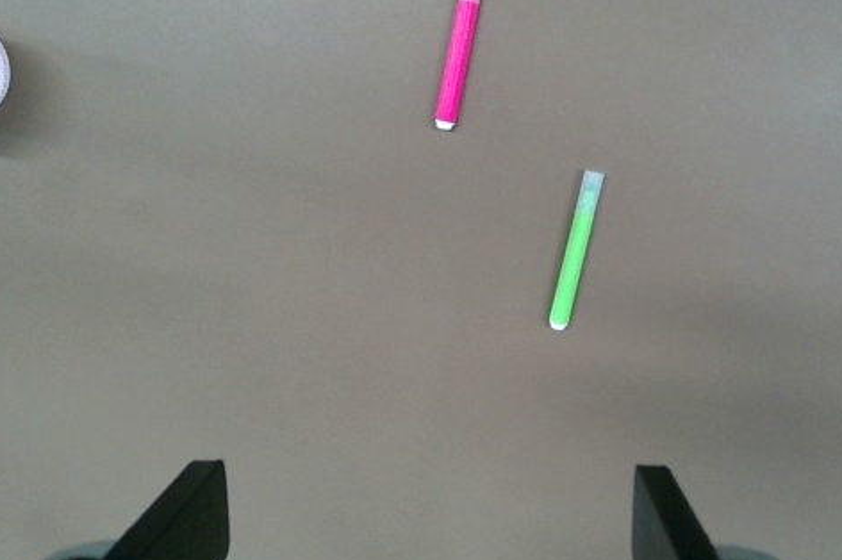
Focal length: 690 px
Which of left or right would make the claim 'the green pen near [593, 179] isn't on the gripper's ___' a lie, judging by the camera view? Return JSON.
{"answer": "right"}

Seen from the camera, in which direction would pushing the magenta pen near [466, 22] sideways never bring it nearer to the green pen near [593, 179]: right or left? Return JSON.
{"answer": "left"}

